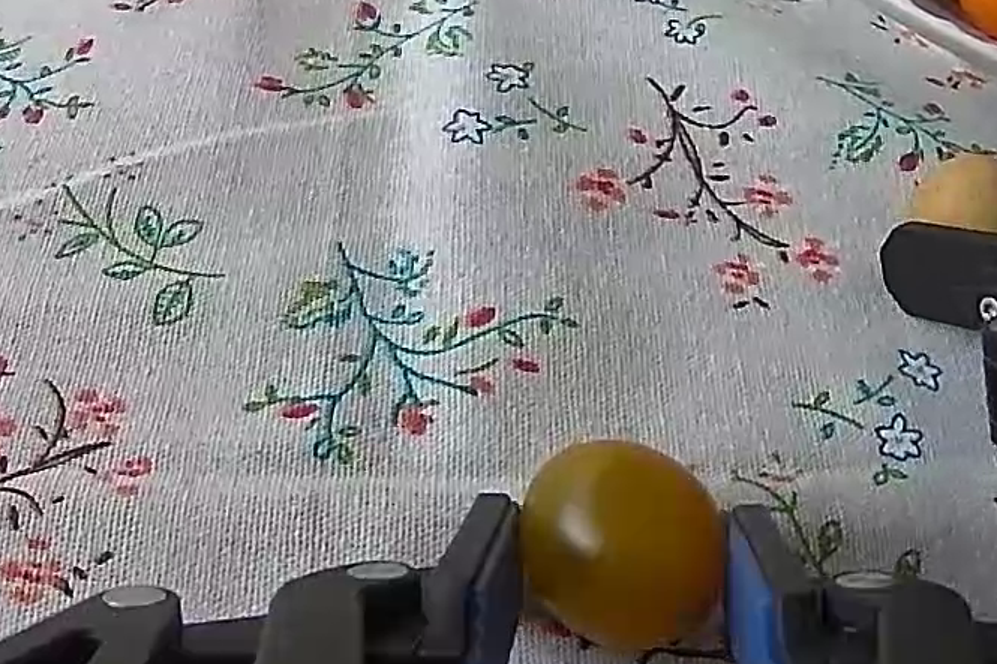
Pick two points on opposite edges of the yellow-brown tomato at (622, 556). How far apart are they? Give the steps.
Physical size ≈ 2.9 cm
Edges: (622, 439), (622, 654)
Size in the image = 654 − 439 = 215 px
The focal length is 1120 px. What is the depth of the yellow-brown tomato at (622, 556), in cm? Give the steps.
Depth = focal length × physical size ÷ size in the image = 1120 × 2.9 ÷ 215 = 15.1 cm
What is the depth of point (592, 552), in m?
0.141
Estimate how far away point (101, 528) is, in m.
0.153
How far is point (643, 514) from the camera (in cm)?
14.3
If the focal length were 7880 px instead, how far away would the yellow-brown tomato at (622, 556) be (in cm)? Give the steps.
Depth = focal length × physical size ÷ size in the image = 7880 × 2.9 ÷ 215 = 106.3 cm
